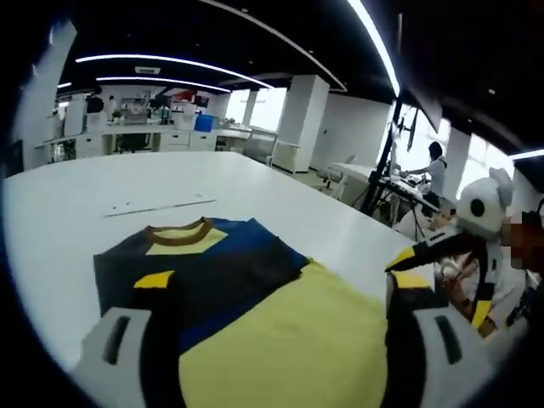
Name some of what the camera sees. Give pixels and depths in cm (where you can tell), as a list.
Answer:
- white pillar (297, 119): 421.3 cm
- seated person (435, 166)
- white table (59, 221)
- brown collar (178, 234): 28.0 cm
- yellow garment (289, 340): 16.3 cm

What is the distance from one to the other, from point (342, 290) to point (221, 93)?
8043mm

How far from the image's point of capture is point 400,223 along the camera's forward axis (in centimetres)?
123.0

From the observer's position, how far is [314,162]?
540.0 centimetres

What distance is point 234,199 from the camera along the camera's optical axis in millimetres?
486

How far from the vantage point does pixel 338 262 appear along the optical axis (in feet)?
1.085

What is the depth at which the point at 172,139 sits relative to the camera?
186.4cm

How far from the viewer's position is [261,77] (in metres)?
4.952

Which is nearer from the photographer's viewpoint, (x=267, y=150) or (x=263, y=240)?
(x=263, y=240)

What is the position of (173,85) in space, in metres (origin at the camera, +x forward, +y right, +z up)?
(5.094, -4.224, 4.531)

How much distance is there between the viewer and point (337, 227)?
0.474 metres

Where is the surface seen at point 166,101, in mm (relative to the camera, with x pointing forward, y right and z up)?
(4344, -3745, 3219)

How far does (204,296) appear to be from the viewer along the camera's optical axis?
188 mm

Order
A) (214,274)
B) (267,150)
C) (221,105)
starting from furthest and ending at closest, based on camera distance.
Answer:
(221,105), (267,150), (214,274)

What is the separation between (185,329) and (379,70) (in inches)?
177.37

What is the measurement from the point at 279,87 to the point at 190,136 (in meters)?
4.858

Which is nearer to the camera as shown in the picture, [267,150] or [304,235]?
[304,235]

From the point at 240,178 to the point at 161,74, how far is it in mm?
6907
